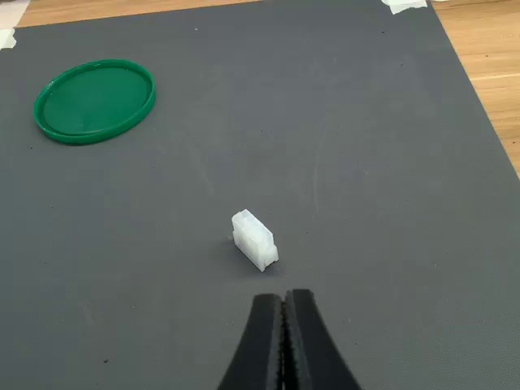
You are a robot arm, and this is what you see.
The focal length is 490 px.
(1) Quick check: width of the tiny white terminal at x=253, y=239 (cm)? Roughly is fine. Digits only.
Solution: 3
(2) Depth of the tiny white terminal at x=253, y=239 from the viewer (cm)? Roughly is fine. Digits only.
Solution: 25
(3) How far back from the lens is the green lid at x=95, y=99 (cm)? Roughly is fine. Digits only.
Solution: 36
